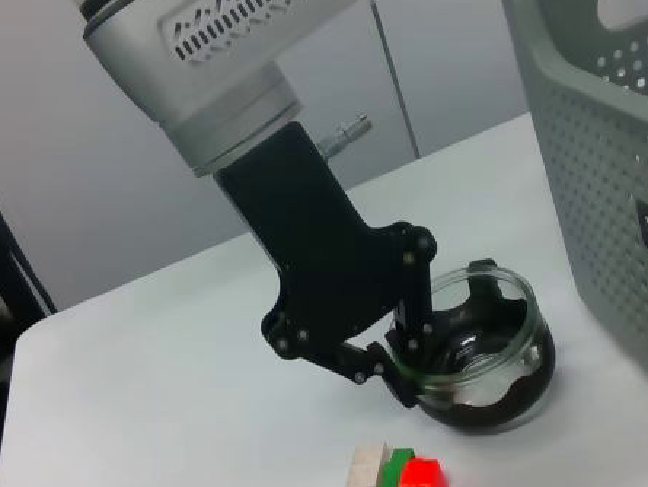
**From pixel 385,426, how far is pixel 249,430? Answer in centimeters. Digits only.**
8.4

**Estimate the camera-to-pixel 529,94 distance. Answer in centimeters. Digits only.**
43.2

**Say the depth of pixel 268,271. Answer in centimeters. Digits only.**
67.3

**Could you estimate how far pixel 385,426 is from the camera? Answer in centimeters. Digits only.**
46.3

